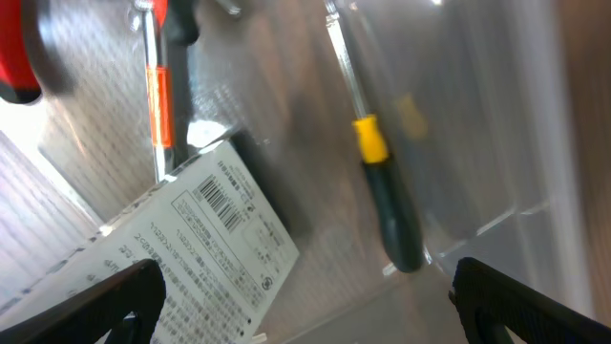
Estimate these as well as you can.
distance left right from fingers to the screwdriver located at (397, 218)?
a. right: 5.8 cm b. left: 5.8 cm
a. right: 5.8 cm
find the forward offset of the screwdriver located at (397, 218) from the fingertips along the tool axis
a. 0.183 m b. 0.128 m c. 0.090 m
c. 0.090 m
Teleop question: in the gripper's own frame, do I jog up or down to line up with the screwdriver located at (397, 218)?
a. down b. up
a. down
